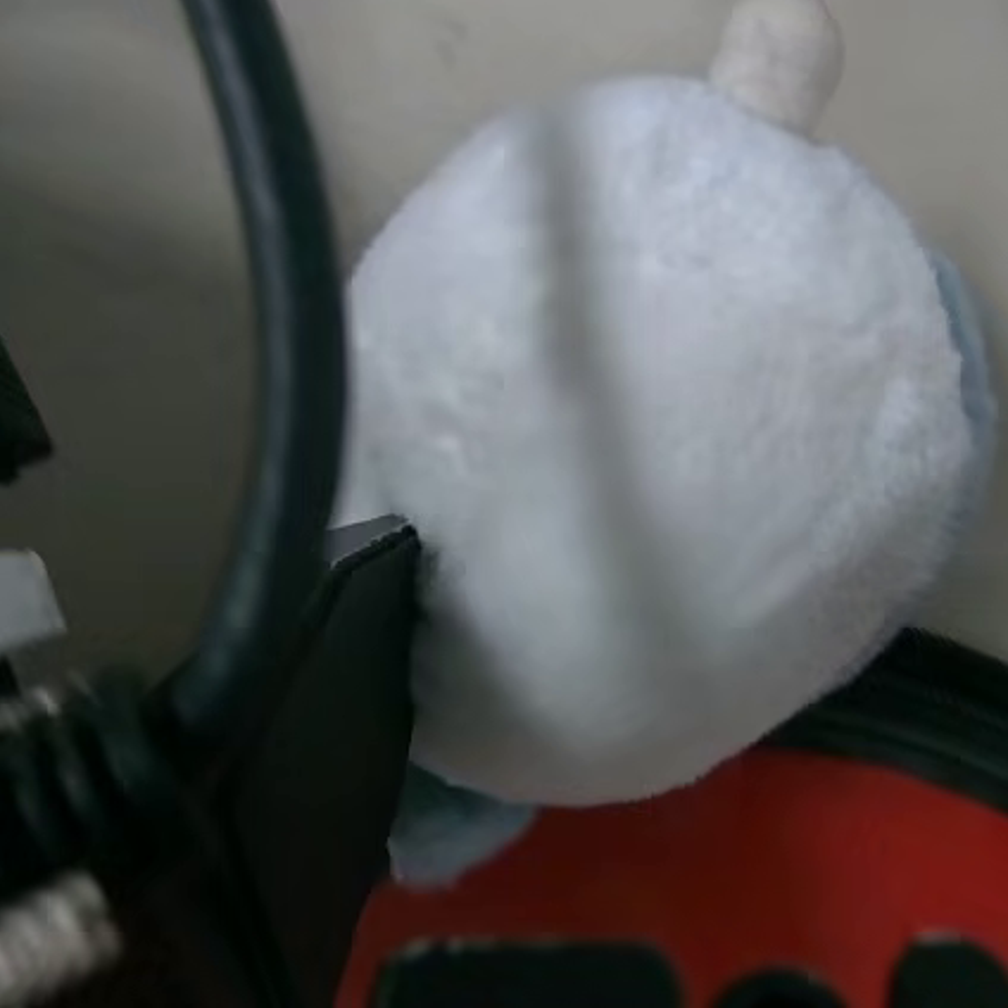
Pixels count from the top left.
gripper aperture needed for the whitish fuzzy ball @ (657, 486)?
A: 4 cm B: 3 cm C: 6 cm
C

